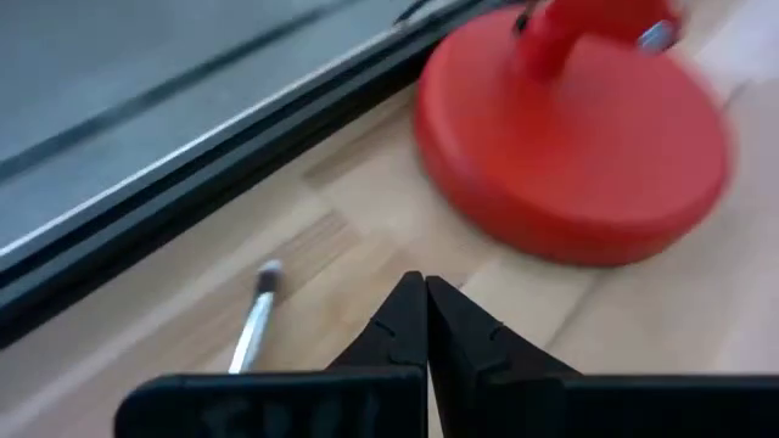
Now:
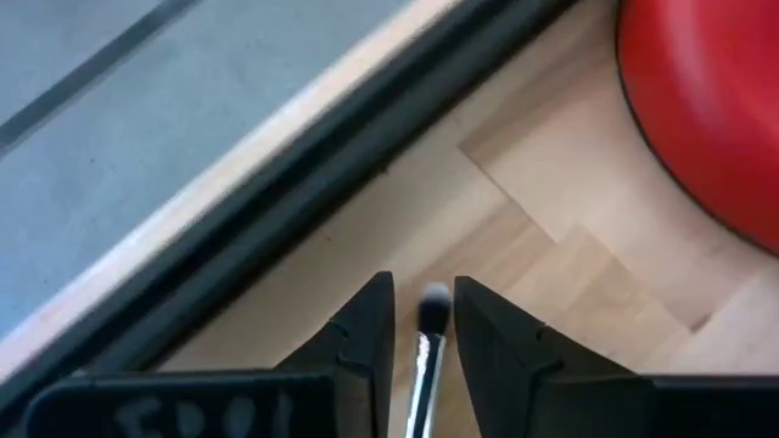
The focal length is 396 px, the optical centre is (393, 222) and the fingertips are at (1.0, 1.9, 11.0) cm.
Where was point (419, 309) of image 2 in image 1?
[260, 276]
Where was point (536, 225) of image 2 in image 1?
[348, 227]
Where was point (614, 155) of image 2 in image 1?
[407, 186]
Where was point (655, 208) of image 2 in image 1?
[431, 218]
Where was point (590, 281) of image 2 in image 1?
[384, 263]
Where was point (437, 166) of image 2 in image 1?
[284, 188]
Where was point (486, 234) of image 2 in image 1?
[313, 232]
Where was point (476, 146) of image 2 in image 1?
[314, 176]
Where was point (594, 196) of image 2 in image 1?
[392, 210]
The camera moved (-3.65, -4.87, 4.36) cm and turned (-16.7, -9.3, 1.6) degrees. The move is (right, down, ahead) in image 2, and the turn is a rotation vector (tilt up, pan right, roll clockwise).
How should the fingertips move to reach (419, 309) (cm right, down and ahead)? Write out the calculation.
Same point in image 1: (260, 276)
Lens distortion: small
Corrected for the turn = (260, 276) rotated by (16.7, 9.3, -1.6) degrees = (328, 162)
Parallax in y = 162 - 309 = -147 px
Pixels from centre = 162 - 222 = -60 px
Depth = (focal length · move down - pixels from centre · move ahead) / parallax = (396 · (-4.87) - (-60) · 4.36) / (-147) = (-1928.52 - (-261.6)) / (-147) = -1666.92 / (-147) = 11.3 cm
Right of the camera = (x - centre x) · depth / focal length = (419 - 393) · 11.3 / 396 = 0.7 cm
Down from the camera = (y - centre y) · depth / focal length = (309 - 222) · 11.3 / 396 = 2.5 cm
From the fingertips = (right, down, depth) - fingertips = (0.7, 2.5, 11.3) - (1.0, 1.9, 11.0) = (-0.3, 0.6, 0.3) cm
Is that point where the fingertips would close? yes
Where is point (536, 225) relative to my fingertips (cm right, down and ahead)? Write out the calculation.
Same point in image 1: (348, 227)
Lens distortion: small
Corrected for the turn = (348, 227) rotated by (16.7, 9.3, -1.6) degrees = (411, 109)
Parallax in x = 411 - 536 = -125 px
Pixels from centre = 411 - 393 = 18 px
Depth = (focal length · move right - pixels from centre · move ahead) / parallax = (396 · (-3.65) - 18 · 4.36) / (-125) = (-1445.4 - 78.48) / (-125) = -1523.88 / (-125) = 12.2 cm
Right of the camera = (x - centre x) · depth / focal length = (536 - 393) · 12.2 / 396 = 4.4 cm
Down from the camera = (y - centre y) · depth / focal length = (225 - 222) · 12.2 / 396 = 0.1 cm
From the fingertips = (right, down, depth) - fingertips = (4.4, 0.1, 12.2) - (1.0, 1.9, 11.0) = (3.4, -1.8, 1.2) cm
Is that point where the fingertips would close? no
